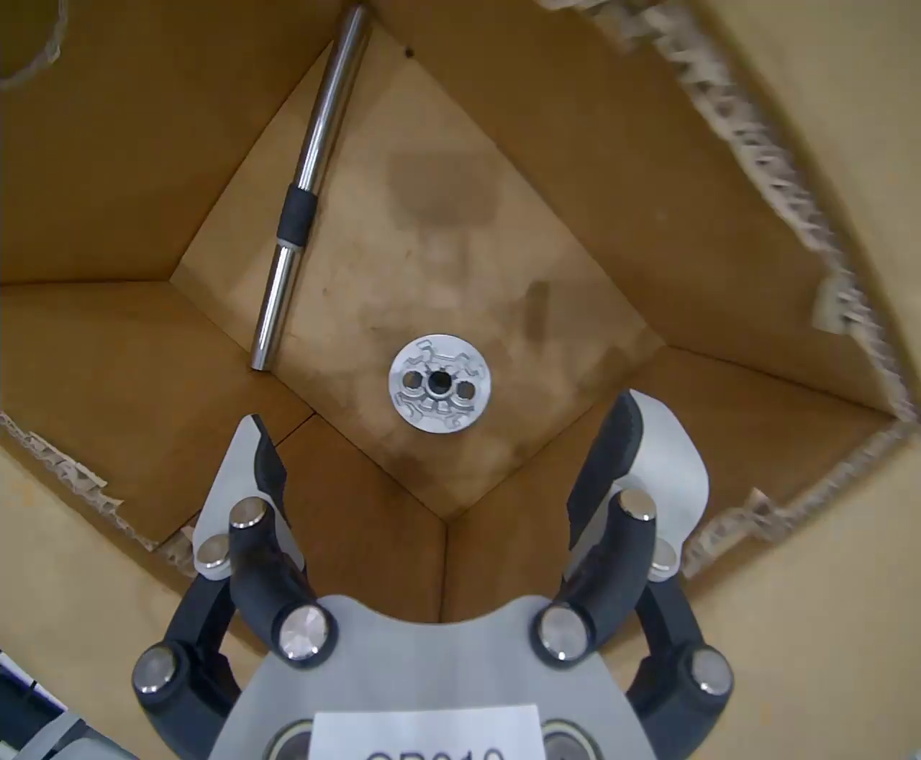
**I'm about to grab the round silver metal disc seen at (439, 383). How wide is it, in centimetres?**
7.4

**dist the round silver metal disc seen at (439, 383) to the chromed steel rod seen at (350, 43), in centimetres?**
21.4

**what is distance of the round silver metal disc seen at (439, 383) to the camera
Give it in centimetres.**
25.1

